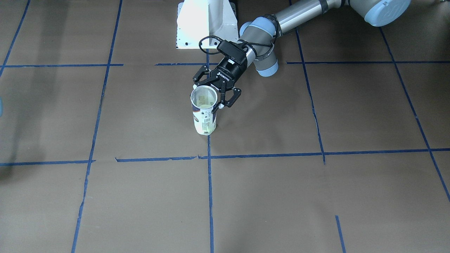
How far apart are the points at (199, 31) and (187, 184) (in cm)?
64.6
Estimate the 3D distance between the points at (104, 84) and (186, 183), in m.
0.506
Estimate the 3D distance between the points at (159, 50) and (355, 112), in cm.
82.1
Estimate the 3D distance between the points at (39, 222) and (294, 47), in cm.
111.7
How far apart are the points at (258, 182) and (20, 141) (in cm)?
81.4
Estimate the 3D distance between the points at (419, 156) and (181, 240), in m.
0.877
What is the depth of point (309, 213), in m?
0.773
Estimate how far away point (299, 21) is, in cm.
85.7
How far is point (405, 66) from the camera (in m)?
1.035
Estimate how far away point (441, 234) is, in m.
0.758
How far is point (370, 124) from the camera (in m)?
0.917
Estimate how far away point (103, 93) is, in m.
0.917
